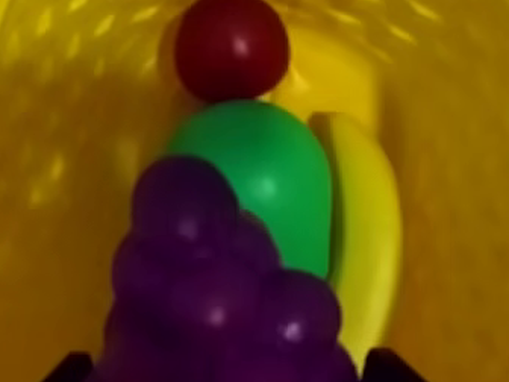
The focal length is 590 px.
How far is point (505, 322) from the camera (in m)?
0.173
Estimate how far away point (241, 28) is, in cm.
23.9
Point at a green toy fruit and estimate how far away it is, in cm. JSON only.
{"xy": [244, 134], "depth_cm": 21.7}
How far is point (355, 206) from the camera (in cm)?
23.9
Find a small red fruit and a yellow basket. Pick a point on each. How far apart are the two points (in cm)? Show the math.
Small red fruit: at (231, 37), depth ≈ 23.8 cm
Yellow basket: at (68, 106), depth ≈ 24.4 cm
Gap in the image plane ≈ 7.5 cm
Depth gap = 24.4 − 23.8 = 0.6 cm
Straight-line distance = √(gap in the image plane² + depth gap²) = √(7.5² + 0.6²) = 7.5 cm
